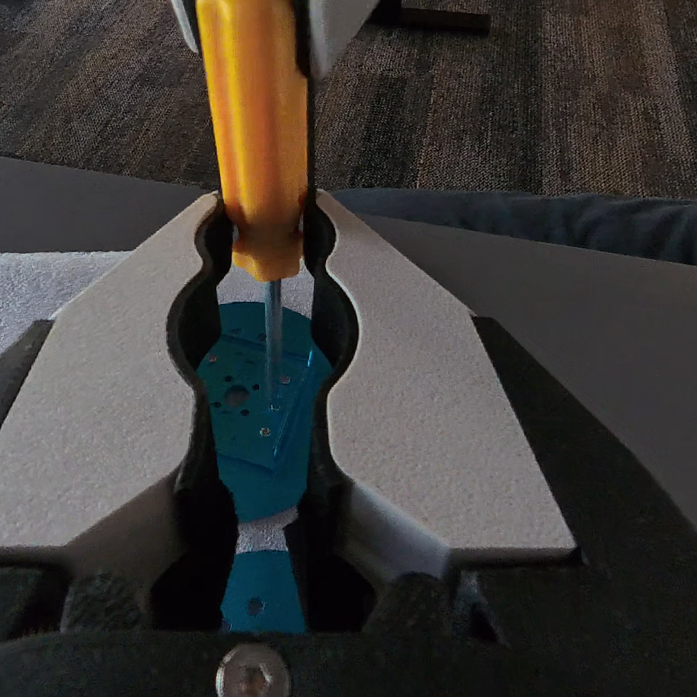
Question: Which has the lower depth value, the worktop at (610, 324) or the screwdriver at (257, 110)?
Answer: the screwdriver

Question: Which has the lower depth value, point (493, 548) or the small blue plate at (257, 395)?
Answer: point (493, 548)

Question: Which has the lower depth value, point (225, 255) or point (186, 623)?
Answer: point (225, 255)

Question: Which has the lower depth value, point (73, 152) or point (327, 15)?
Answer: point (327, 15)

